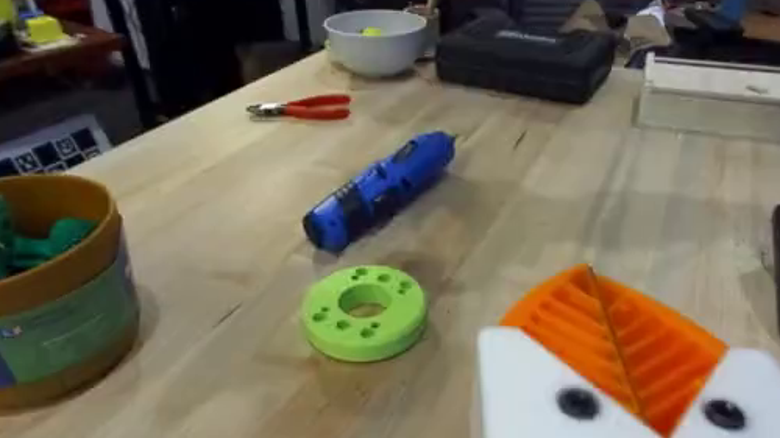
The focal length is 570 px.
What's the minimum gripper opening that fits around the disc? Measure in cm.
=> 8.7 cm
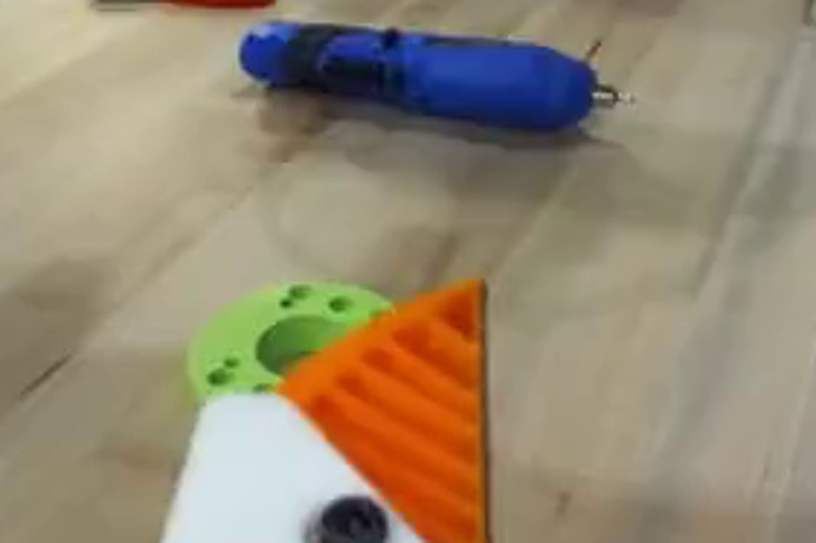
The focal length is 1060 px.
What's the minimum gripper opening that fits around the blue screwdriver? Measure in cm.
=> 4.5 cm
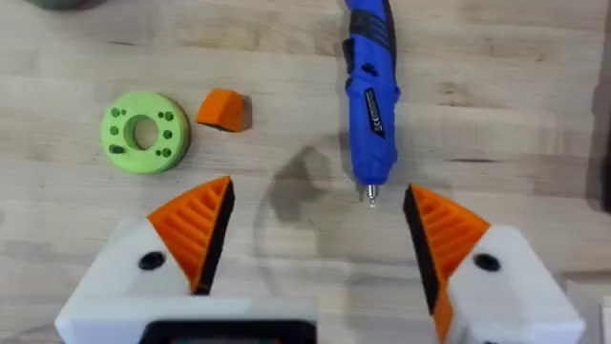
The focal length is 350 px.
What's the minimum gripper opening that fits around the bright green disc? Measure in cm.
=> 9.2 cm
